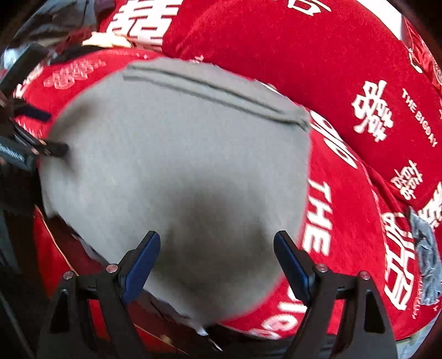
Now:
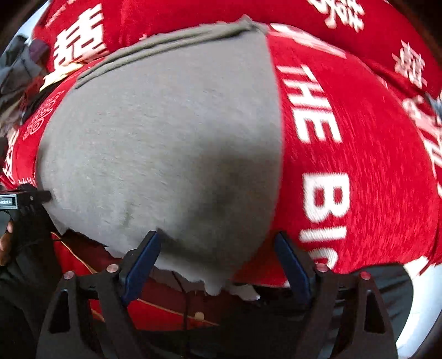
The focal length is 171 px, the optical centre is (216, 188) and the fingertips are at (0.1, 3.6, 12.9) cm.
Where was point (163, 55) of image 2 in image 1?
[225, 110]
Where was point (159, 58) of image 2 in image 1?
[220, 110]
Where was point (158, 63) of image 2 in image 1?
[218, 116]
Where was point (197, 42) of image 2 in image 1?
[257, 115]
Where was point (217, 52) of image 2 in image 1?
[270, 136]
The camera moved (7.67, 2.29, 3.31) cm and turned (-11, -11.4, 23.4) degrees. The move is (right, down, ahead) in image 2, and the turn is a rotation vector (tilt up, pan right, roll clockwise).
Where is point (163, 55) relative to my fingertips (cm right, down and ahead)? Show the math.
Match in image 1: (225, 110)
Lens distortion: too large to triangulate
Depth ≈ 17.9 cm
Right of the camera ≈ -7.6 cm
Down from the camera ≈ -18.8 cm
From the fingertips = (right, down, depth) - fingertips = (-7.6, -18.8, 17.9) - (0.1, 3.6, 12.9) = (-7.7, -22.4, 5.0) cm
Between the fingers? no
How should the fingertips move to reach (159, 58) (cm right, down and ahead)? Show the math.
Match in image 1: (220, 110)
Lens distortion: too large to triangulate
Depth ≈ 17.7 cm
Right of the camera ≈ -8.0 cm
Down from the camera ≈ -18.2 cm
From the fingertips = (right, down, depth) - fingertips = (-8.0, -18.2, 17.7) - (0.1, 3.6, 12.9) = (-8.1, -21.8, 4.8) cm
Between the fingers? no
